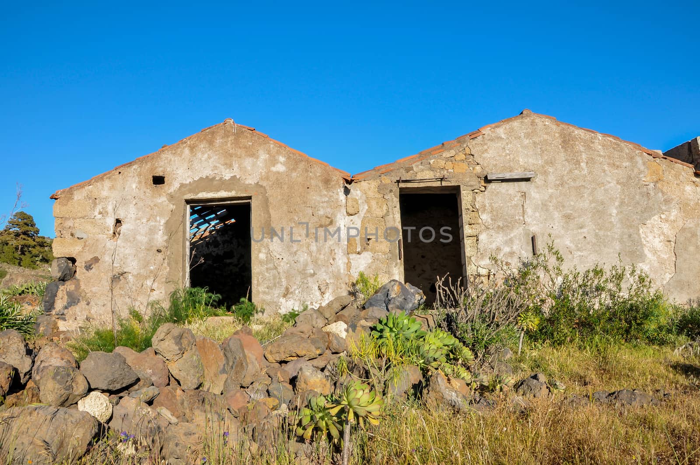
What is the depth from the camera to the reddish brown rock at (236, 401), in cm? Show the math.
Opposite edges: (230, 391), (239, 416)
True size across the line of sight ~ 25.5 cm
Size in pixels = sqrt((239 - 230)**2 + (416 - 391)**2) = 27 px
Focal length ~ 490 px
Distance from the camera = focal length * true size / size in pixels = 490 * 25.5 / 27 = 462.8 cm
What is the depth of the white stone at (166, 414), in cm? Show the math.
Opposite edges: (157, 407), (177, 423)
True size across the line of sight ~ 23.2 cm
Size in pixels = sqrt((177 - 157)**2 + (423 - 407)**2) = 26 px
Distance from the camera = focal length * true size / size in pixels = 490 * 23.2 / 26 = 437.2 cm
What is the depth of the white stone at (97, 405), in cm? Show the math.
Opposite edges: (79, 399), (111, 416)
True size across the line of sight ~ 30.9 cm
Size in pixels = sqrt((111 - 79)**2 + (416 - 399)**2) = 36 px
Distance from the camera = focal length * true size / size in pixels = 490 * 30.9 / 36 = 420.6 cm
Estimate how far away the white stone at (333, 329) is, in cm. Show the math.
Opposite edges: (322, 327), (346, 335)
True size across the line of sight ~ 32.2 cm
Size in pixels = sqrt((346 - 322)**2 + (335 - 327)**2) = 25 px
Distance from the camera = focal length * true size / size in pixels = 490 * 32.2 / 25 = 631.1 cm
